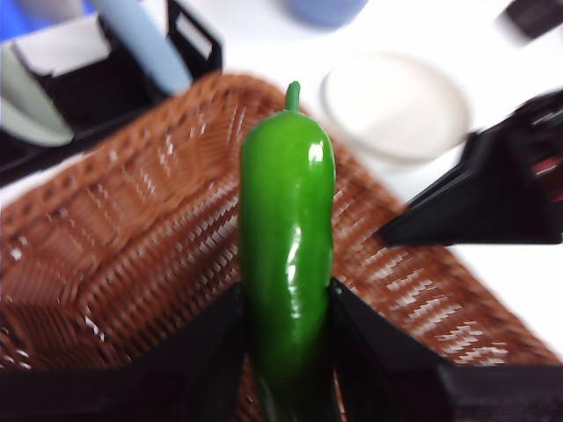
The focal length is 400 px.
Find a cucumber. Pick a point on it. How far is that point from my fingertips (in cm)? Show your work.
Where the fingertips would meet: pixel (288, 292), depth ~ 13.3 cm
Cucumber: pixel (288, 265), depth ~ 10.4 cm
Forward = object depth - fingertip depth = 10.4 - 13.3 = -2.9 cm
Right of the fingertips ~ 0.0 cm
Down from the fingertips ~ -1.3 cm
Straight-line distance = sqrt(forward**2 + right**2 + down**2) = sqrt((-2.9)**2 + 0.0**2 + (-1.3)**2) = 3.2 cm
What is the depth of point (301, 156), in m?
0.104
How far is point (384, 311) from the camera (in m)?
0.322
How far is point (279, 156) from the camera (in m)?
0.104
